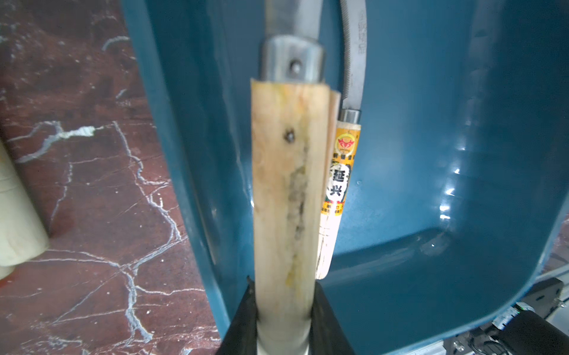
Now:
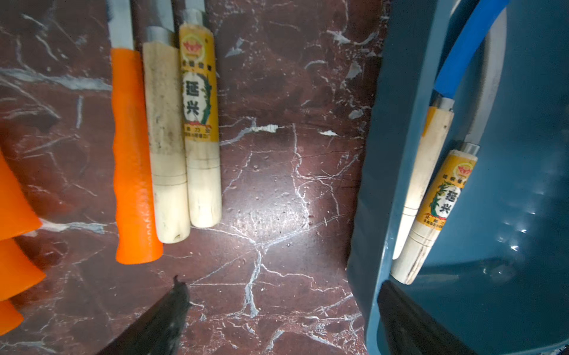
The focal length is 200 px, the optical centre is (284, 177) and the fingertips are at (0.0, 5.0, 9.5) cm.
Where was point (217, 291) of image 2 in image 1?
[91, 323]
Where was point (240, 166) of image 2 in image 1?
[62, 182]
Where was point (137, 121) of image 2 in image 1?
out of view
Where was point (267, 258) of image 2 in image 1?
[141, 279]
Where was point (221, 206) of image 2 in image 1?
[44, 233]
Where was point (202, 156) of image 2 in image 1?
out of view
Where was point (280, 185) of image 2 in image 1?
[125, 197]
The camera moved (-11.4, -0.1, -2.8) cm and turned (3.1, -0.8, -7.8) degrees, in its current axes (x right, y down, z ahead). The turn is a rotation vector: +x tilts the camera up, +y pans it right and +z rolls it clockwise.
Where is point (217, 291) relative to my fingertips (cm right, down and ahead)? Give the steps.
Same point in image 1: (91, 323)
Lens distortion: small
With the camera's turn undone = (91, 323) rotated by (-3.1, 0.8, 7.8) degrees = (70, 309)
Shift in x = 70 - 217 = -147 px
Pixels from centre = 70 - 284 = -214 px
Depth = (focal length · move right - pixels from centre · move ahead) / shift = (200 · (-11.4) - (-214) · (-2.8)) / (-147) = (-2280 - 599.2) / (-147) = -2879.2 / (-147) = 19.6 cm
Right of the camera ≈ -6.6 cm
Down from the camera ≈ 10.5 cm
From the fingertips = (right, down, depth) - fingertips = (-6.6, 10.5, 19.6) - (0.0, 5.0, 9.5) = (-6.6, 5.5, 10.1) cm
Between the fingers? no
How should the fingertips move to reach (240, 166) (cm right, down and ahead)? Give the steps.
Same point in image 1: (62, 182)
Lens distortion: small
With the camera's turn undone = (62, 182) rotated by (-3.1, 0.8, 7.8) degrees = (69, 163)
Shift in x = 69 - 240 = -171 px
Pixels from centre = 69 - 284 = -215 px
Depth = (focal length · move right - pixels from centre · move ahead) / shift = (200 · (-11.4) - (-215) · (-2.8)) / (-171) = (-2280 - 602) / (-171) = -2882 / (-171) = 16.9 cm
Right of the camera = (x - centre x) · depth / focal length = (240 - 284) · 16.9 / 200 = -3.7 cm
Down from the camera = (y - centre y) · depth / focal length = (166 - 177) · 16.9 / 200 = -0.9 cm
From the fingertips = (right, down, depth) - fingertips = (-3.7, -0.9, 16.9) - (0.0, 5.0, 9.5) = (-3.7, -5.9, 7.4) cm
Between the fingers? no
